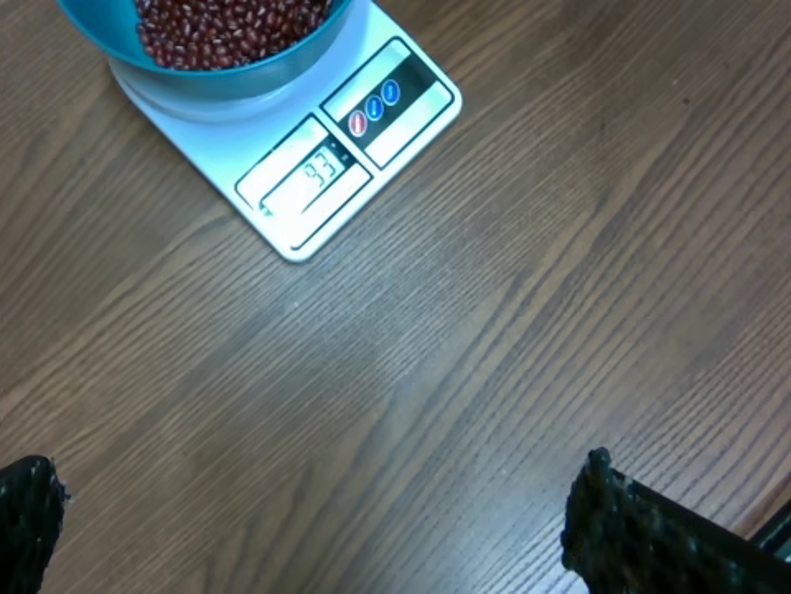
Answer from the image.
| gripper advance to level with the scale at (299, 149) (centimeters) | 26.5 |
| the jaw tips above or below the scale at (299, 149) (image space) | below |
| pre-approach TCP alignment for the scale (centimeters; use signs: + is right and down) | -1.4, -1.0 |
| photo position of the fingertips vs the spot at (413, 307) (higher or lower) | lower |
